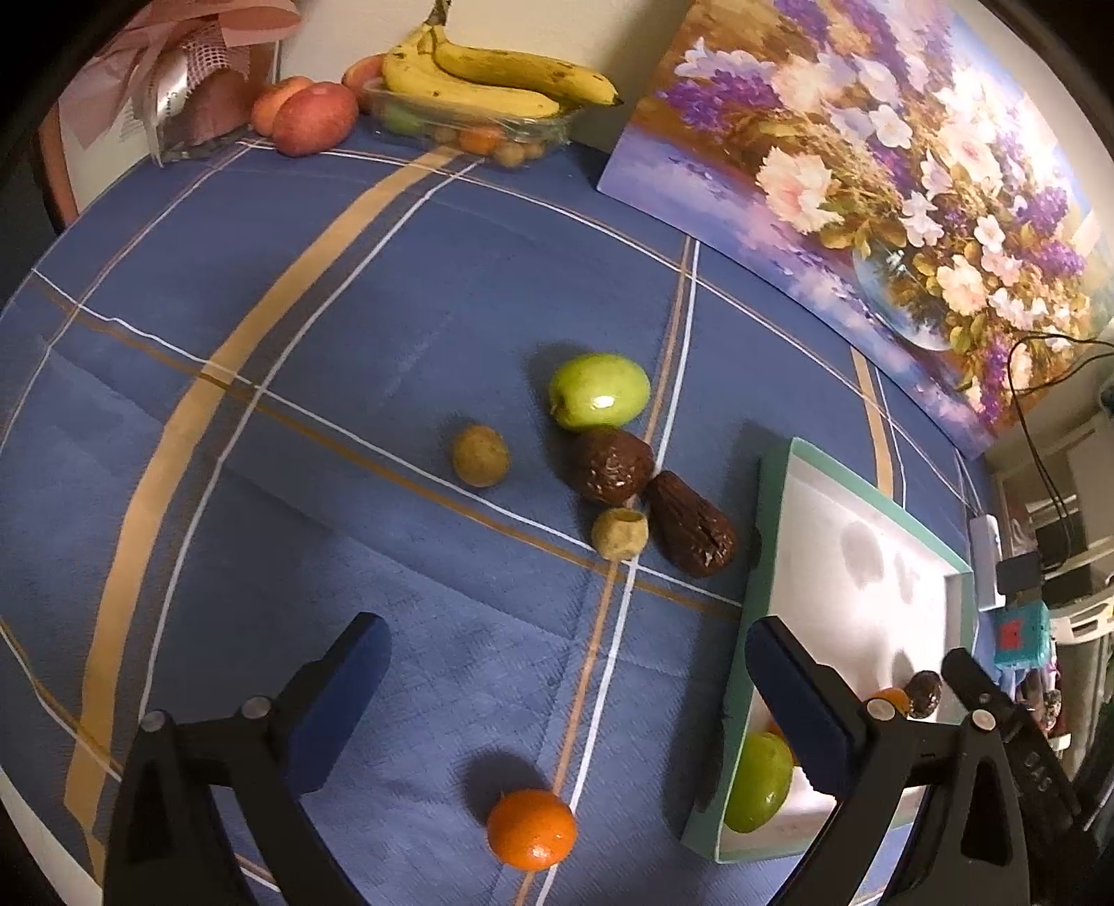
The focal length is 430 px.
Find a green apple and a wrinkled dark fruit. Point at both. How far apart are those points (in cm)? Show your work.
Green apple: pixel (597, 388), depth ≈ 18.7 cm
Wrinkled dark fruit: pixel (697, 536), depth ≈ 18.6 cm
Offset across the image ≈ 8.0 cm
Depth offset = 18.7 - 18.6 = 0.1 cm
Distance = √(offset across the image² + depth offset²) = √(8.0² + 0.1²) = 8.0 cm
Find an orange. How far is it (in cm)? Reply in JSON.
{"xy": [531, 825], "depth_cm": 12.1}
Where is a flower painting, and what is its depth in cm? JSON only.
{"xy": [868, 199], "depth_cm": 23.1}
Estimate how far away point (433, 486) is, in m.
0.181
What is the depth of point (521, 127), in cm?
24.7
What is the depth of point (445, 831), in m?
0.131
